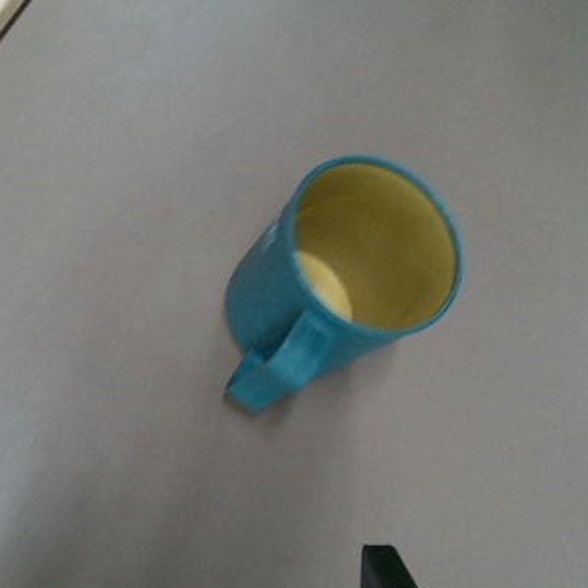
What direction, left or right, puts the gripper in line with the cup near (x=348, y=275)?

Right

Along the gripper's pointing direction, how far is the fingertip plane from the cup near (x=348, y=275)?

Approximately 193 mm

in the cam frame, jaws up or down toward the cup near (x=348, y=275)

Up

